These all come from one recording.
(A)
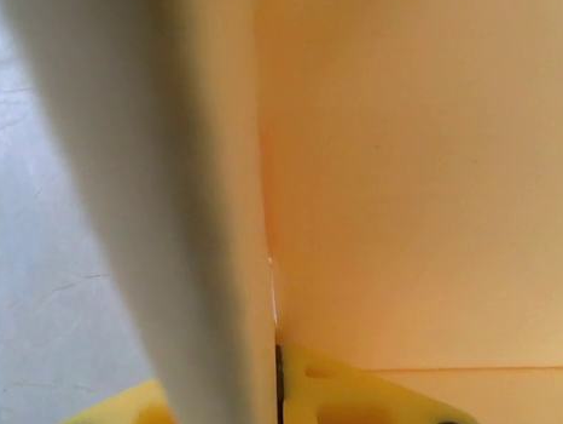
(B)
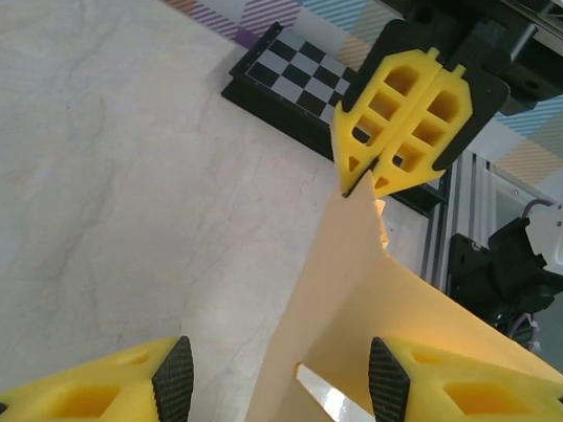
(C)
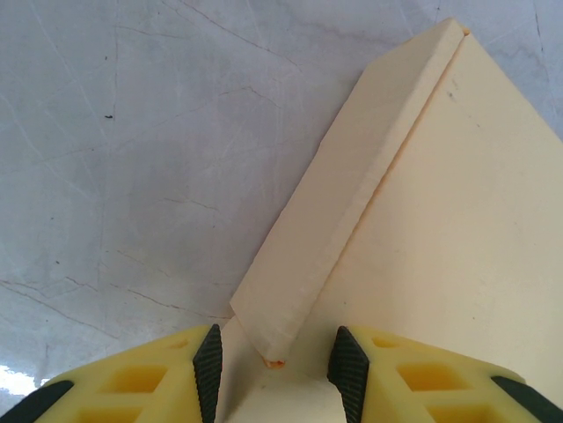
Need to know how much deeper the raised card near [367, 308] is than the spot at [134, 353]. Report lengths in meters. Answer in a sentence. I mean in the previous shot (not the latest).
The depth offset of the raised card near [367, 308] relative to the spot at [134, 353] is 0.03 metres.
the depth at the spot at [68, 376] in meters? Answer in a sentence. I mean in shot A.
The spot at [68, 376] has a depth from the camera of 0.10 metres.
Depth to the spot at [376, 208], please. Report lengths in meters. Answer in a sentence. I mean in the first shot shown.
From the lens, the spot at [376, 208] is about 0.10 metres away.
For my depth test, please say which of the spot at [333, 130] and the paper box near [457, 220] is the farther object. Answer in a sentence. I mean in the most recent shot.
When the spot at [333, 130] and the paper box near [457, 220] are compared by camera distance, the farther is the spot at [333, 130].
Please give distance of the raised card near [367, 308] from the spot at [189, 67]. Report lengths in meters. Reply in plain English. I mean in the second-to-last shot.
Straight-line distance, the raised card near [367, 308] to the spot at [189, 67]: 0.56 metres.
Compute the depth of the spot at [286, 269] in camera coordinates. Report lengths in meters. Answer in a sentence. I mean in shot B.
Looking through the camera, the spot at [286, 269] is about 0.48 metres away.
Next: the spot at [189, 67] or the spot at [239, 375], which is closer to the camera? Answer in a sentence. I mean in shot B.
Of the spot at [189, 67] and the spot at [239, 375], the one in front from the camera's view is the spot at [239, 375].
